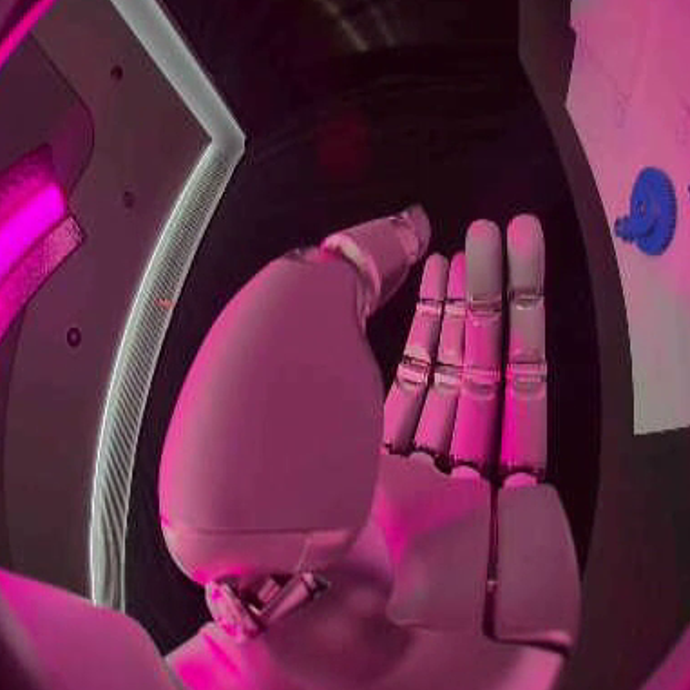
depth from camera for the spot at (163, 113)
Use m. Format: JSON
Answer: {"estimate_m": 1.06}
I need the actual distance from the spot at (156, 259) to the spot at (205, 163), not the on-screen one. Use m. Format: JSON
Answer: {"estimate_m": 0.68}
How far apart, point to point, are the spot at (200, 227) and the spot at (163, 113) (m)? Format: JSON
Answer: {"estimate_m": 0.70}
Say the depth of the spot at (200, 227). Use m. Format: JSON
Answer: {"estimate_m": 1.42}
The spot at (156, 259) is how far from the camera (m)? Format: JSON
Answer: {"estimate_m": 1.29}
